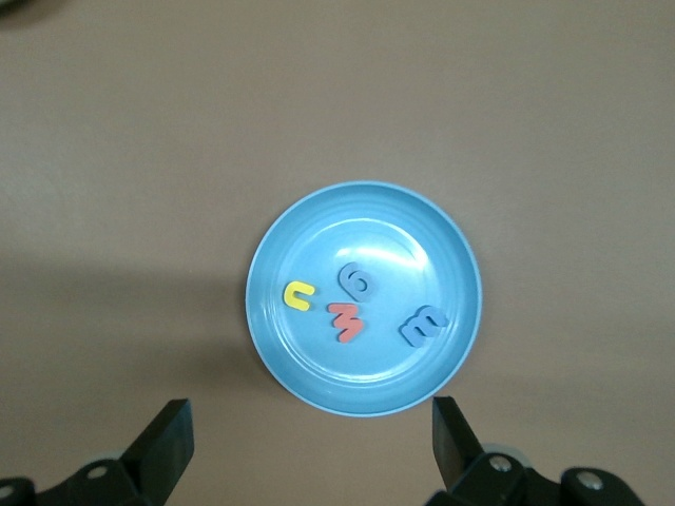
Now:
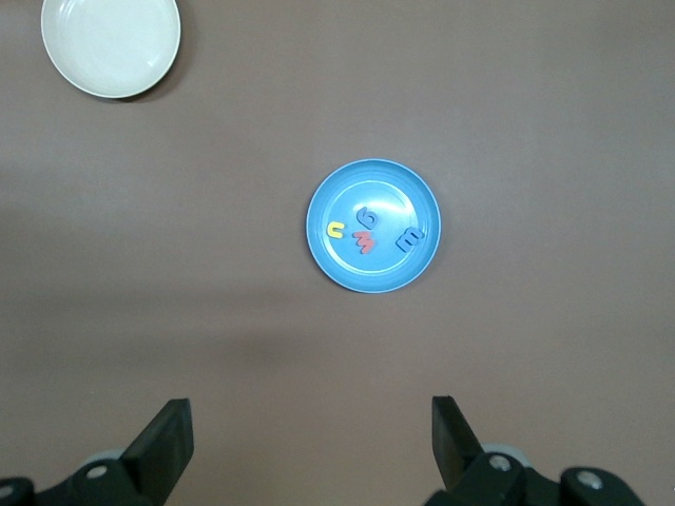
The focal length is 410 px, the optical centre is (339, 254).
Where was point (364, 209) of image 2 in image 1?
[352, 265]
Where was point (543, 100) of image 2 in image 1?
[659, 125]
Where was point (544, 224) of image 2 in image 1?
[644, 323]
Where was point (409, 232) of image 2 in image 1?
[424, 314]
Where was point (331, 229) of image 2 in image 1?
[291, 293]
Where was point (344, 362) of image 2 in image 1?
out of view
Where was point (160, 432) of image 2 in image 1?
on the gripper
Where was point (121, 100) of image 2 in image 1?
out of view
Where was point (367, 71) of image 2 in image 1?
[384, 38]
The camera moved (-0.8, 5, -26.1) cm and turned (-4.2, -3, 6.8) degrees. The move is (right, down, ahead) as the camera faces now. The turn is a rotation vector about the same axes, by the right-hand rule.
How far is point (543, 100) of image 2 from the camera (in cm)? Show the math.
Same point in image 1: (659, 125)
Lens distortion: small
Corrected for the turn = (659, 125) rotated by (4.2, 3, -6.8) degrees = (685, 43)
Disparity in x = 685 − 543 = 142 px
Pixels from centre = 685 − 339 = 346 px
Depth = (focal length × move right − pixels from centre × move ahead) ÷ disparity = (410 × (-0.8) − 346 × (-26.1)) ÷ 142 = (-328 − (-9030.6)) ÷ 142 = 8702.6 ÷ 142 = 61.3 cm
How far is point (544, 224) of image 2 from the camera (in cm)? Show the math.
Same point in image 1: (644, 323)
Lens distortion: small
Corrected for the turn = (644, 323) rotated by (4.2, 3, -6.8) degrees = (681, 256)
Disparity in x = 681 − 544 = 137 px
Pixels from centre = 681 − 339 = 342 px
Depth = (focal length × move right − pixels from centre × move ahead) ÷ disparity = (410 × (-0.8) − 342 × (-26.1)) ÷ 137 = (-328 − (-8926.2)) ÷ 137 = 8598.2 ÷ 137 = 62.8 cm
